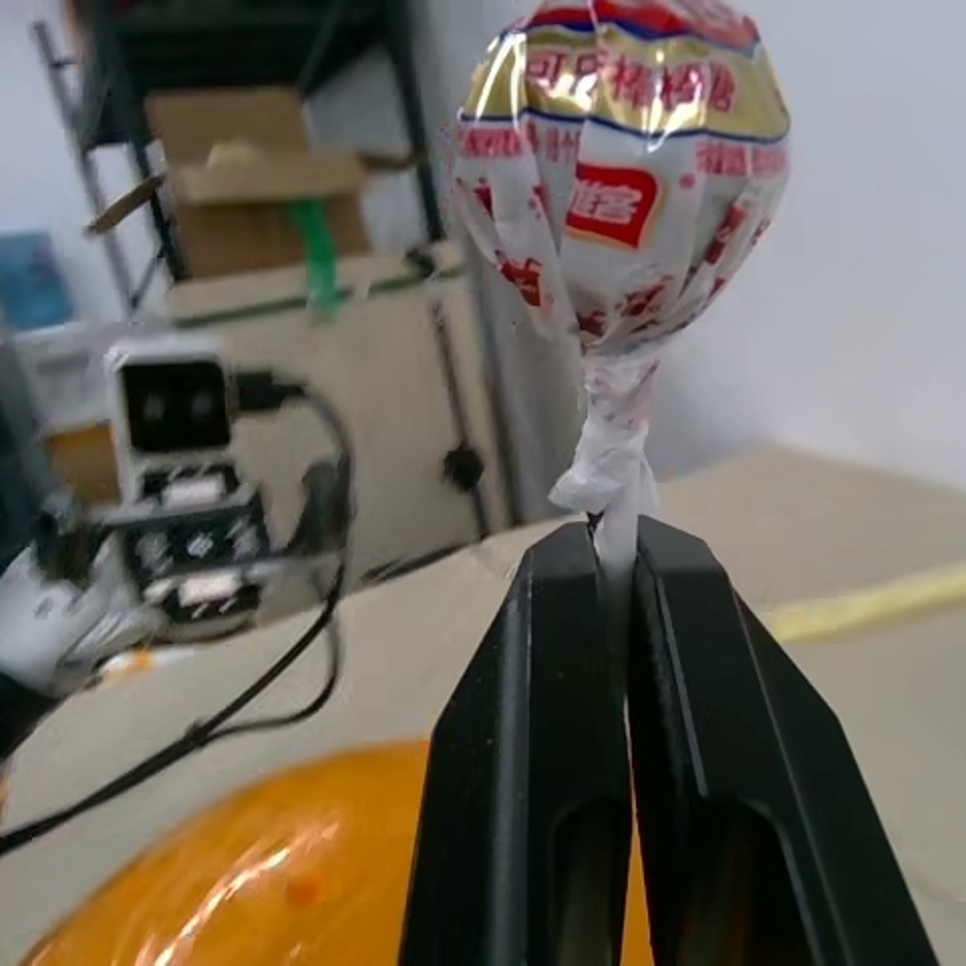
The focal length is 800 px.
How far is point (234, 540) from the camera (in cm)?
31.3
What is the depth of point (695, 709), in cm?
6.4
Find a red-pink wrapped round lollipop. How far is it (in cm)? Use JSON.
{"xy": [626, 141], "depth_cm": 7.7}
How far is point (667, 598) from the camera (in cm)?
7.5
